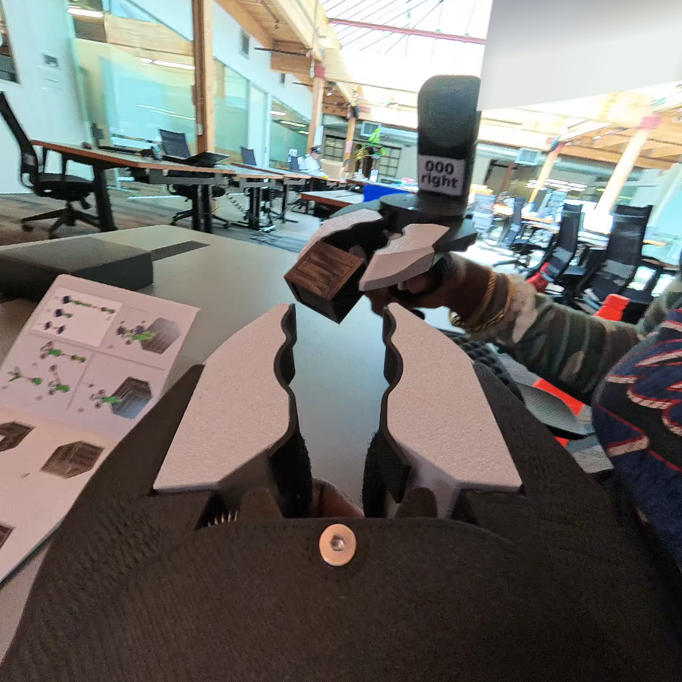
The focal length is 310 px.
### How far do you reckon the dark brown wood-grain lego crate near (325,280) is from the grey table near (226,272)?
0.43m

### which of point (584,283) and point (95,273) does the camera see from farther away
point (584,283)

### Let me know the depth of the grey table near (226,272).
0.54m

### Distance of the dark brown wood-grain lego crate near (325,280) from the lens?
0.17m

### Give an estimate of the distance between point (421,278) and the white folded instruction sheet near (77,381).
0.26m

